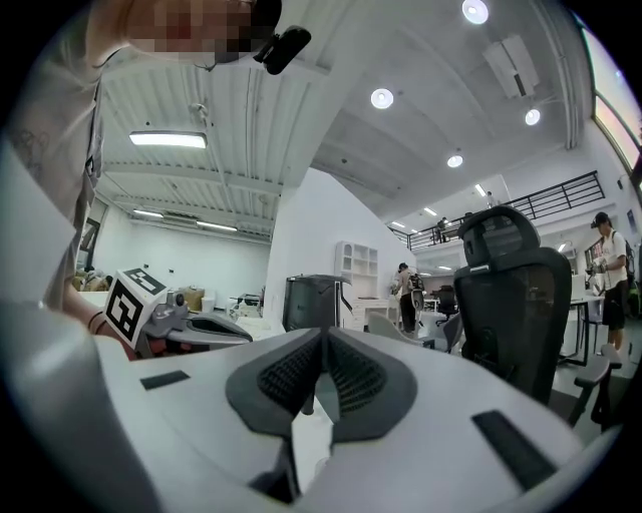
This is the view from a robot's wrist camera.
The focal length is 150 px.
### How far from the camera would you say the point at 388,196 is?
619.9 cm.

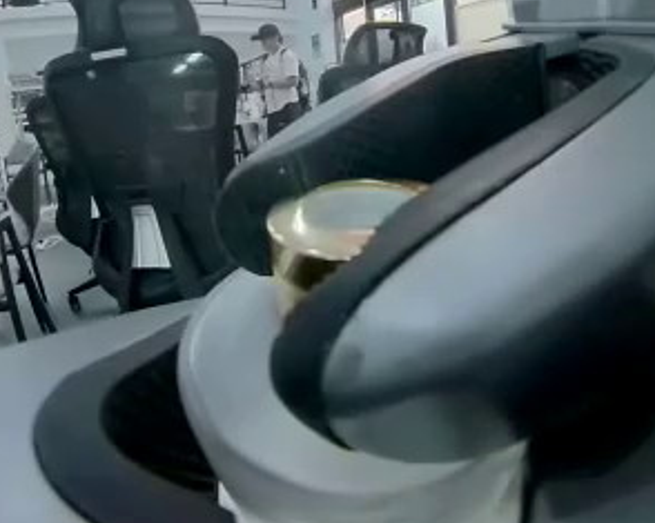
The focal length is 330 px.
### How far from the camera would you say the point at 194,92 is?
64.7 cm.

